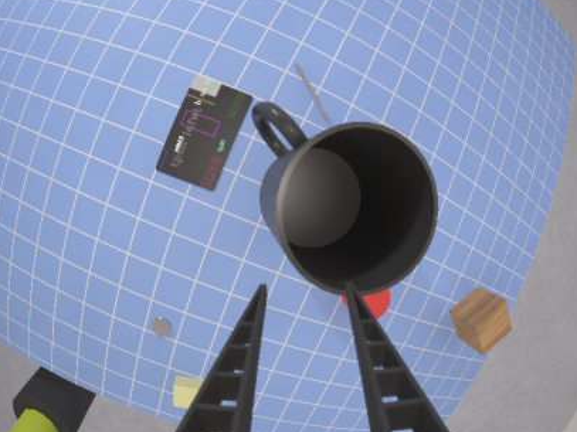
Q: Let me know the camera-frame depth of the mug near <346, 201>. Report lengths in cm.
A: Looks like 25.9 cm.
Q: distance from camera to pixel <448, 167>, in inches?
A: It's about 10.9 in away.
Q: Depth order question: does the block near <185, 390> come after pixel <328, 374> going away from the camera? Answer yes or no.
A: no
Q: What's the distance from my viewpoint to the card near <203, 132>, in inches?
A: Looks like 9.3 in.
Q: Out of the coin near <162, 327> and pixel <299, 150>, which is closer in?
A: Pixel <299, 150>, by the look of it.
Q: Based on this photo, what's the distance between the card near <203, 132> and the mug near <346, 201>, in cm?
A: My estimate is 13.4 cm.
